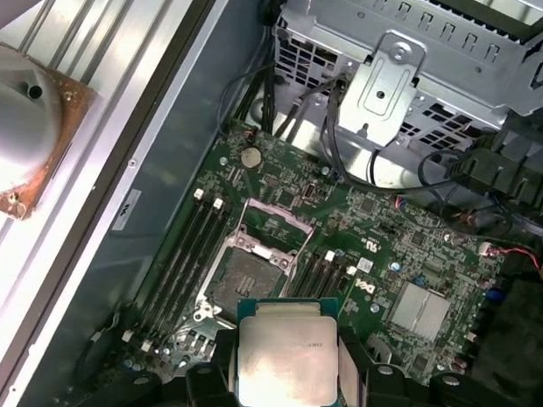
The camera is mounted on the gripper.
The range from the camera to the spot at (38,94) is 13 in.
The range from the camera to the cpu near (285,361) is 6 in.
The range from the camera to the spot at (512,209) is 11 in.
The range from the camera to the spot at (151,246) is 12 in.
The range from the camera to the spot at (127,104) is 14 in.
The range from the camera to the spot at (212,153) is 14 in.
